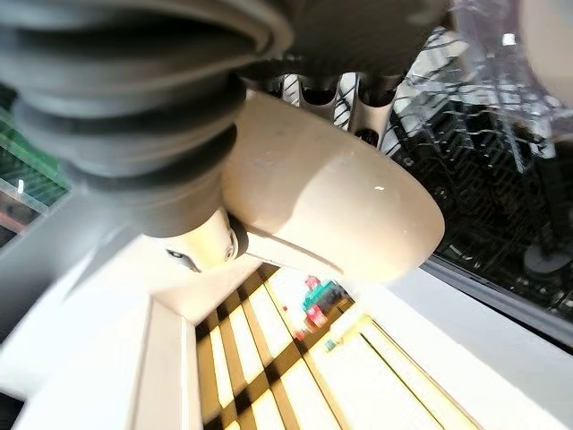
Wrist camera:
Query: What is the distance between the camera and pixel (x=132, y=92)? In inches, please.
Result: 1.9 inches
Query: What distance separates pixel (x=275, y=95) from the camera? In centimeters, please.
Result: 10.1 centimeters
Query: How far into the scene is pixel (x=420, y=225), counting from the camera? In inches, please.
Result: 4.3 inches
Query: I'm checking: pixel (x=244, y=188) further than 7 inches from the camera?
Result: No
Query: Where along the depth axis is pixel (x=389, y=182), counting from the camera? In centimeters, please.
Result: 9.8 centimeters
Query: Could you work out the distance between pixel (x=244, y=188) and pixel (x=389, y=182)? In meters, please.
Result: 0.051 meters
